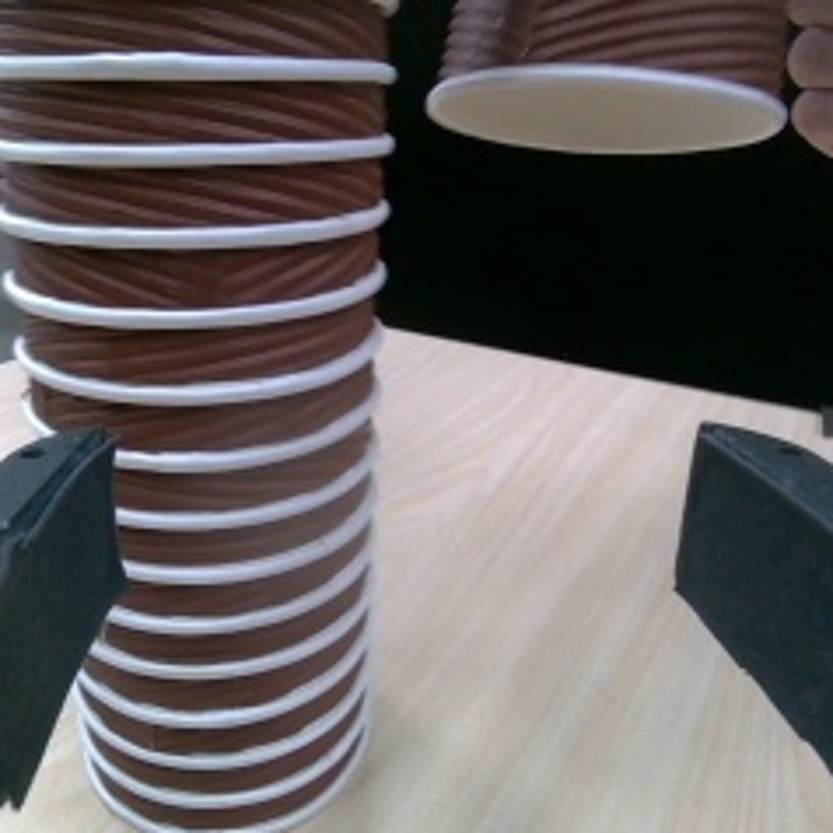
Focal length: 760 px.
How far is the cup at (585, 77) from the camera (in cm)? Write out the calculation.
Physical span ≈ 7.5 cm
Endpoints: (442, 77), (782, 77)
Span in pixels = 782 - 442 = 340 px
Depth = focal length * physical span / span in pixels = 760 * 7.5 / 340 = 16.8 cm
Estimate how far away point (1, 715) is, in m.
0.070
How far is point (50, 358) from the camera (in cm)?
15.9
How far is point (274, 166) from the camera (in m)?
0.141
